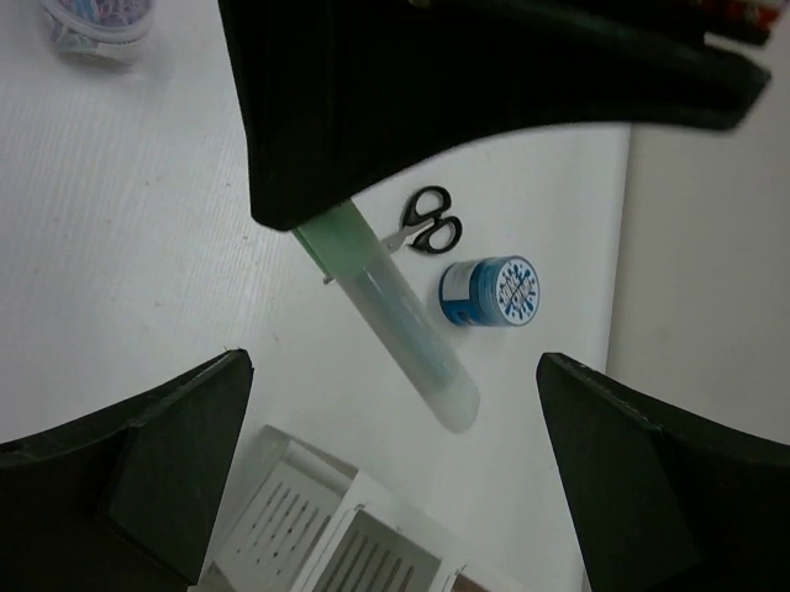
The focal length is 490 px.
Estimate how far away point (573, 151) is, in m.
0.615
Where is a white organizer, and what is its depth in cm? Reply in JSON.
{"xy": [319, 527], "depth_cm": 24.7}
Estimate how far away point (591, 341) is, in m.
0.620
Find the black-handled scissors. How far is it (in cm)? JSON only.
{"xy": [428, 221], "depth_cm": 45.6}
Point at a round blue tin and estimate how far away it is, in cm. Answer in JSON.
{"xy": [489, 292], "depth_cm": 41.8}
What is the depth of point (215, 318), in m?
0.341
